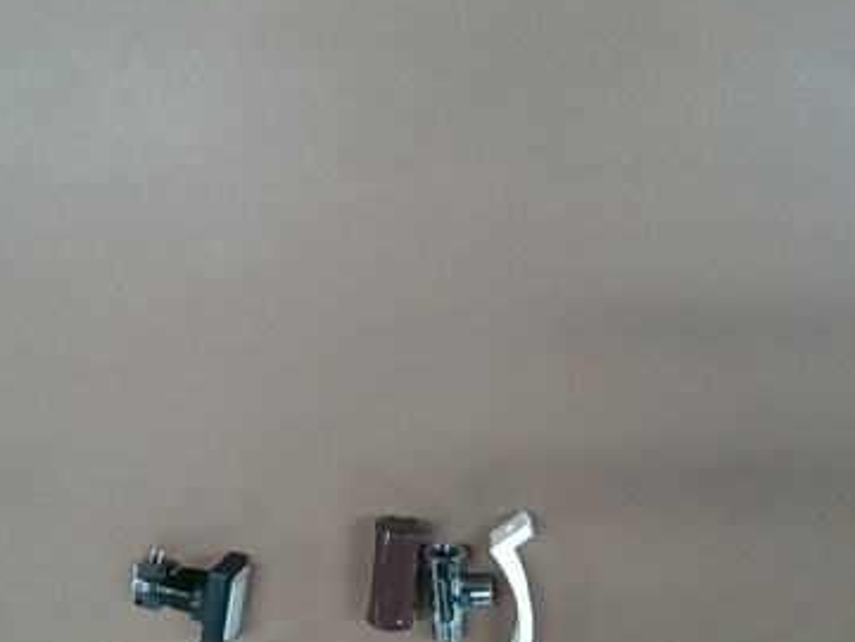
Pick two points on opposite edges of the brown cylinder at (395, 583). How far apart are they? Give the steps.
True span: about 6.6 cm
Edges: (390, 631), (402, 518)
Apparent span = sqrt((402 - 390)^2 + (631 - 518)^2) = 114 px
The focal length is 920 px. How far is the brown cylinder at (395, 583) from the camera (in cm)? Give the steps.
Distance from the camera = focal length * true span / apparent span = 920 * 6.6 / 114 = 53.3 cm
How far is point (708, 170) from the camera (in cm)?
49.9
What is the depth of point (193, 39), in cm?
48.2
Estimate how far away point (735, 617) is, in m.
0.56
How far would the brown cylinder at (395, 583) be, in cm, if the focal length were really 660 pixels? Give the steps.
Distance from the camera = focal length * true span / apparent span = 660 * 6.6 / 114 = 38.2 cm
